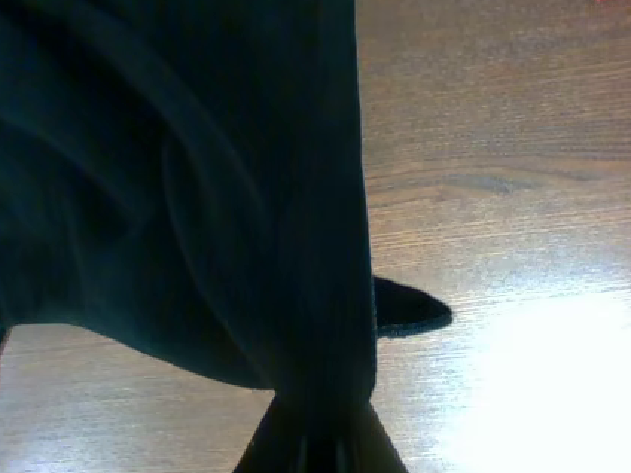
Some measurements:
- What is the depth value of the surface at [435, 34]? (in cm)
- 30.3 cm
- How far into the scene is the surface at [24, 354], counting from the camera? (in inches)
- 13.7 in
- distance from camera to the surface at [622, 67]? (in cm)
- 30.0 cm
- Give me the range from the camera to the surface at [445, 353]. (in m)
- 0.332 m
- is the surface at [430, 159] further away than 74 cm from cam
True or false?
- False
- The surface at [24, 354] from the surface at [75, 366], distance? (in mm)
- 38 mm
